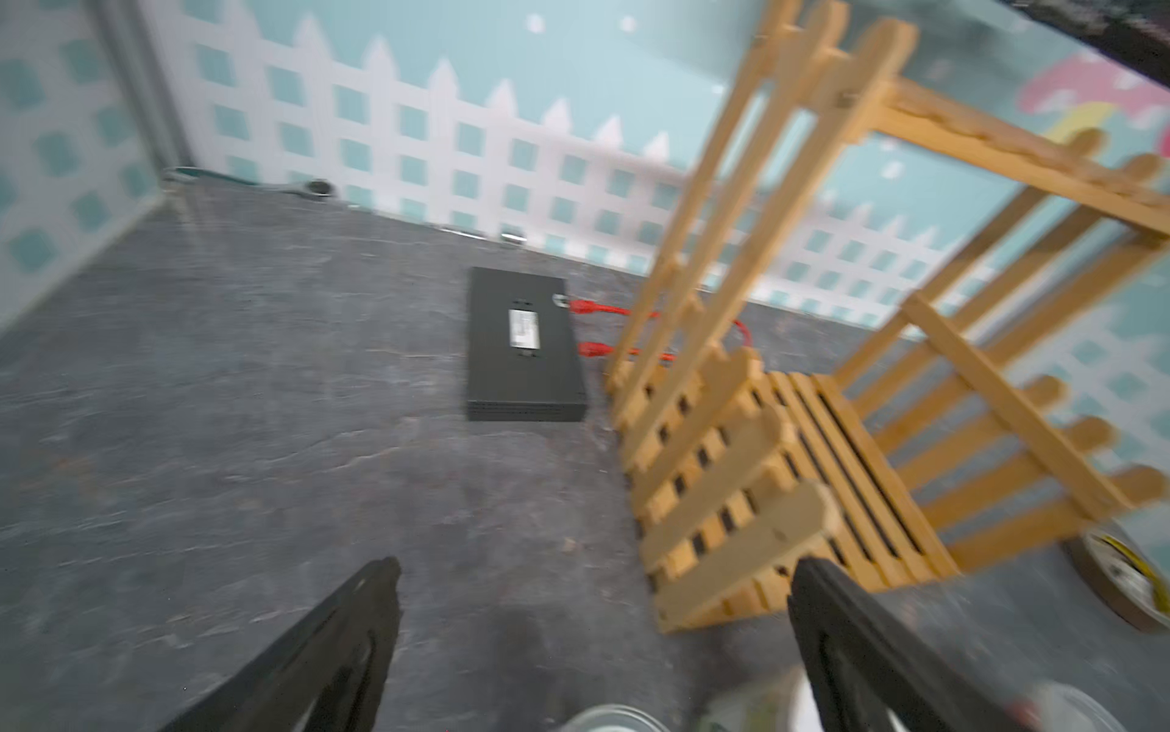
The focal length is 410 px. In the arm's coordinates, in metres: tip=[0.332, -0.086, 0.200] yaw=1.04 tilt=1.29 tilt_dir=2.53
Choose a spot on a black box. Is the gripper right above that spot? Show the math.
Black box: pixel (526, 385)
Where the gripper would land: (494, 714)
Gap right in the image ≈ -0.011 m, ignoring height (the point only appears right of the landing spot because of the viewpoint)
Gap up in the image ≈ 0.193 m
Image right, in the arm's axes = (cos(yaw), sin(yaw)) = (cos(1.04), sin(1.04)) = (0.506, 0.862)
Image up, in the arm's axes = (-sin(yaw), cos(yaw)) = (-0.862, 0.506)
Move = gap right * image right + gap up * image up = -0.011 * (0.506, 0.862) + 0.193 * (-0.862, 0.506) = (-0.172, 0.088) m
Target = tip + move = (0.332, -0.086) + (-0.172, 0.088) = (0.160, 0.002) m
Length of the move = sqrt((-0.172)^2 + 0.088^2) = 0.193 m
Lined up (within 0.02 m)? 0.193 >= 0.02, so no
